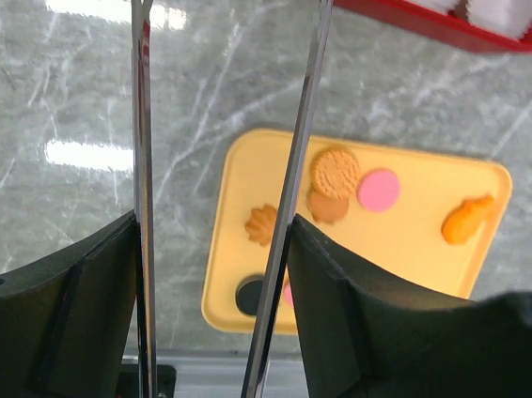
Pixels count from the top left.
Swinging the camera right or left would put the pink round located at (378, 191) closer to the centre of view. Which is it?
right
Of the two upright gridlines in a rule-of-thirds overlay, which one, left or right, is closer to the yellow tray located at (401, 238)?
right
Would taping a card over the left half of the image leave the pink round located at (378, 191) mostly uncovered?
yes
